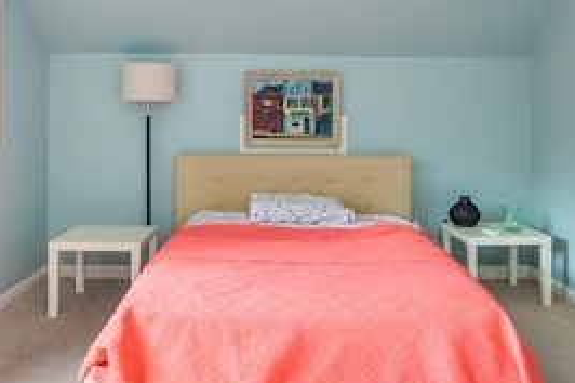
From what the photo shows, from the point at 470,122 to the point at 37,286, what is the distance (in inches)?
128

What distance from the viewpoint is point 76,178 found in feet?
13.0

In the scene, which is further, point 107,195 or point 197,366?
point 107,195

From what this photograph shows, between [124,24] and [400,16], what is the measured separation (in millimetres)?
1922

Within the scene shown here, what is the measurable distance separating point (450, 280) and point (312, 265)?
0.63m

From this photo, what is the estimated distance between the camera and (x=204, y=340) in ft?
6.77

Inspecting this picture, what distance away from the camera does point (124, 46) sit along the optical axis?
3.77m

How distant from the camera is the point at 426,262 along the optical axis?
262cm

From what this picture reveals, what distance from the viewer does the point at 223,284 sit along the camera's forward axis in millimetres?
2295

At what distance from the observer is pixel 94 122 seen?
12.8 ft

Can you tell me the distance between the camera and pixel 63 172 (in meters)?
3.94

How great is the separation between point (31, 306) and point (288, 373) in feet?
6.62

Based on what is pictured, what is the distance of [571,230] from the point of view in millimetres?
3577

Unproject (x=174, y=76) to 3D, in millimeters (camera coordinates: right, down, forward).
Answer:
(-799, -823, 3669)

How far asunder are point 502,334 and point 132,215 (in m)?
2.75

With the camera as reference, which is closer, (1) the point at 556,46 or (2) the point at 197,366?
(2) the point at 197,366

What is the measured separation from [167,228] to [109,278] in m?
0.52

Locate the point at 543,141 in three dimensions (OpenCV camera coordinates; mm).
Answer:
(1811, -384, 3853)

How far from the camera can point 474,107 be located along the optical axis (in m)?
4.01

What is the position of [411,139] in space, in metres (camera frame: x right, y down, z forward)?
(0.92, -0.42, 4.03)
